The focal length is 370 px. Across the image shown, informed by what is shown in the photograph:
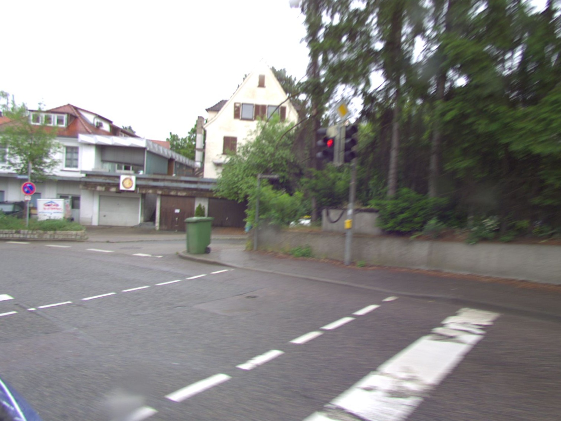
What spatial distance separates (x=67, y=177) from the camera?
2938 cm

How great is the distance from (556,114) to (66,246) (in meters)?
18.5

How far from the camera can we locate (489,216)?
297 inches

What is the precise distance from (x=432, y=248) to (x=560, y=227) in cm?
233

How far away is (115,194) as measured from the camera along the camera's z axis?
28.1m

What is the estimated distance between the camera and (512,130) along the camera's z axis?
637 centimetres

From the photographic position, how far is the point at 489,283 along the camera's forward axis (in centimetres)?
674

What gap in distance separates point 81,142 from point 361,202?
25287 millimetres

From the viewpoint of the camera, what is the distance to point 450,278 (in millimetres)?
7155

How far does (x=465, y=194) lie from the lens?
9211 millimetres

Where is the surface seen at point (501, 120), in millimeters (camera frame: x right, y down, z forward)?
(3919, -1554, 6354)

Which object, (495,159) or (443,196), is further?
(443,196)

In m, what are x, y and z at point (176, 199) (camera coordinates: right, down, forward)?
(-7.69, -0.75, 28.06)

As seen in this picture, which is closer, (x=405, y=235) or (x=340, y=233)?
(x=405, y=235)

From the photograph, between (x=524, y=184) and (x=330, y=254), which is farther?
(x=330, y=254)

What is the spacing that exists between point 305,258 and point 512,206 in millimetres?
5130

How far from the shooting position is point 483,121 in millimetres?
6355

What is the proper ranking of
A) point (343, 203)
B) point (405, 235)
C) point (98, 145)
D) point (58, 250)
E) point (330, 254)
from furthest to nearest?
point (98, 145) → point (58, 250) → point (343, 203) → point (330, 254) → point (405, 235)

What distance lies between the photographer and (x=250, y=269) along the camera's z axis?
937cm

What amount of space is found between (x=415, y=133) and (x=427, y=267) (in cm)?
351

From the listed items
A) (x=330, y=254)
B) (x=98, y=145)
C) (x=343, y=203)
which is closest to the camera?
(x=330, y=254)

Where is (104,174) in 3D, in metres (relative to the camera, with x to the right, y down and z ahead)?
(-12.99, -2.57, 28.28)

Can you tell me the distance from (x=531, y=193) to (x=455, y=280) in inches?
84.8
